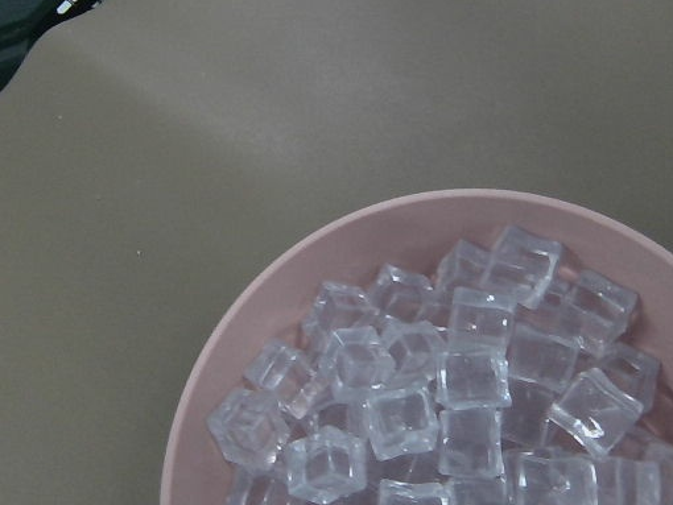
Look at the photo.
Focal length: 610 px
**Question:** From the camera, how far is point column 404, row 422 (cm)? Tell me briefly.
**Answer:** Roughly 22.8 centimetres from the viewpoint.

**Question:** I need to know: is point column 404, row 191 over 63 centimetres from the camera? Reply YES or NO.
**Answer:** NO

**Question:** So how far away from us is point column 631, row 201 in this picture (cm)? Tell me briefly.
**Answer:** It's about 31.5 centimetres away.

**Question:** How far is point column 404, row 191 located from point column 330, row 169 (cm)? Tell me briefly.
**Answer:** Around 4.9 centimetres, point to point.

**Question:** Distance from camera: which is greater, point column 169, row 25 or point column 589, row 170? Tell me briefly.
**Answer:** Point column 169, row 25 is farther.

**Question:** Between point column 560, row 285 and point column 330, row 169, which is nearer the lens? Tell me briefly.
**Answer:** Point column 560, row 285, by the look of it.

